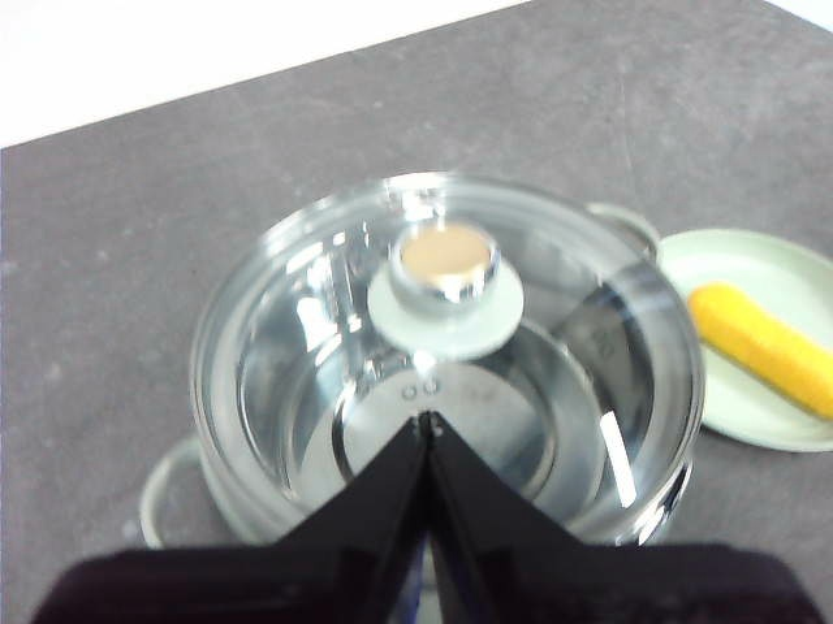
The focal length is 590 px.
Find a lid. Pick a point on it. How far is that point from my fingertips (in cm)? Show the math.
Where the fingertips would meet: pixel (425, 432), depth ≈ 13.3 cm
Lid: pixel (482, 302), depth ≈ 24.5 cm
Ahead = object depth - fingertip depth = 24.5 - 13.3 = 11.2 cm
Right of the fingertips ≈ 2.3 cm
Down from the fingertips ≈ -3.1 cm
Distance = √(ahead² + right² + down²) = √(11.2² + 2.3² + (-3.1)²) = 11.8 cm
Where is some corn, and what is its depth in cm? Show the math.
Pixel: (733, 324)
Edges: (751, 371), (783, 324)
Size in the image = √((783 - 751)² + (371 - 324)²) = 57 px
Actual size ≈ 4.0 cm
Distance from the camera = focal length × actual size / size in the image = 590 × 4.0 / 57 = 41.4 cm
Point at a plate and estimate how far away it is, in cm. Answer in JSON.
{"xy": [785, 276], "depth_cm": 48.6}
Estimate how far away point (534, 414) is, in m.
0.385
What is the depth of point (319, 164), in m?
0.615
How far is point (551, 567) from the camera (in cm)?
5.5
